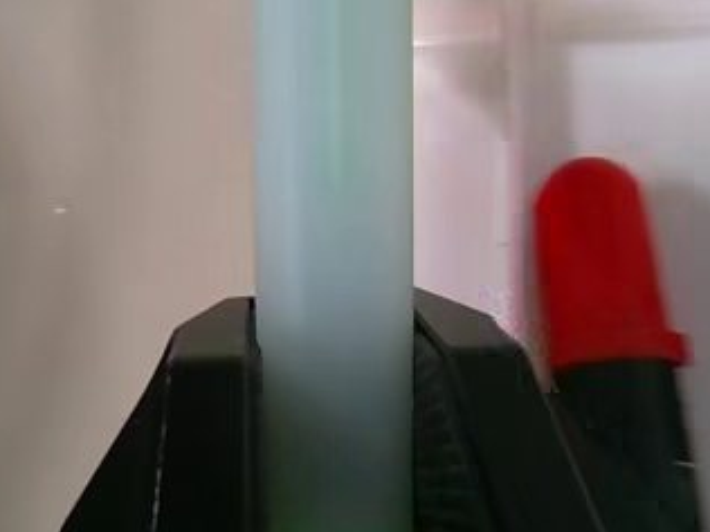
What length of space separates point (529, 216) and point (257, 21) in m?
0.076

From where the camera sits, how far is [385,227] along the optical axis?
3.20 inches

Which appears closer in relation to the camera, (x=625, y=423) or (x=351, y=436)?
(x=351, y=436)

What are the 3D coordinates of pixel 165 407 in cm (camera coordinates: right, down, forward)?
(-1.6, 1.2, 7.1)

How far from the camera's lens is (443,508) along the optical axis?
7.2cm

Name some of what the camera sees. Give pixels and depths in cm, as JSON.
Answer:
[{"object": "highlighter", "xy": [329, 46], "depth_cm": 7.9}]

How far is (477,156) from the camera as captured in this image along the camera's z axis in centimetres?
15.1

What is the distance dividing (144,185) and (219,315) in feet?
0.265

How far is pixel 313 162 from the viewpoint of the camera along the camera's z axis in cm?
7.9

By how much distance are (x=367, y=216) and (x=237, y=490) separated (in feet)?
0.094

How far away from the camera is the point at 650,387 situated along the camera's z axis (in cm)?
12.5

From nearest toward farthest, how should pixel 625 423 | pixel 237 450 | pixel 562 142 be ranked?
pixel 237 450 → pixel 625 423 → pixel 562 142

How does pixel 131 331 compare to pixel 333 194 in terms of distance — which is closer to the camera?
pixel 333 194

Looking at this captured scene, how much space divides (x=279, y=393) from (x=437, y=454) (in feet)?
0.050

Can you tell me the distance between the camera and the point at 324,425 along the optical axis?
0.080 m

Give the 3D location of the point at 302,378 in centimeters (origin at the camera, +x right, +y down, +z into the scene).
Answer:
(-0.5, 1.0, 8.1)

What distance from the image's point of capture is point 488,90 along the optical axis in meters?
0.153

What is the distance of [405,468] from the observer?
0.268 feet
